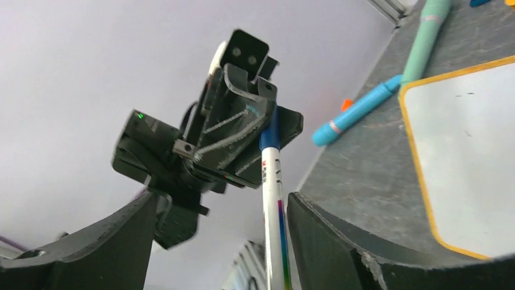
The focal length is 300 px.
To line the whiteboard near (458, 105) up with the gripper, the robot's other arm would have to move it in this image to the left.
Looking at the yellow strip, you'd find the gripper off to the left in this shot.
